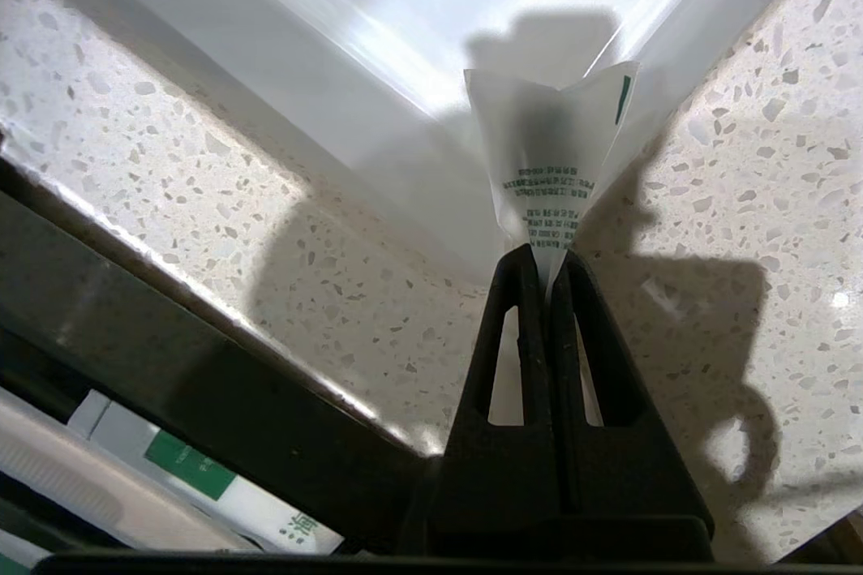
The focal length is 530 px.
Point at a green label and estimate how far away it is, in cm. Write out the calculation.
Pixel: (170, 454)
Opposite edges: (151, 442), (226, 487)
Size in the image = √((226 − 151)² + (487 − 442)²) = 87 px
Actual size ≈ 2.8 cm
Depth = focal length × actual size / size in the image = 530 × 2.8 / 87 = 17.1 cm
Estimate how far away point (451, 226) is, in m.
0.183
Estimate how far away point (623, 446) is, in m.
0.080
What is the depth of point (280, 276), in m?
0.165
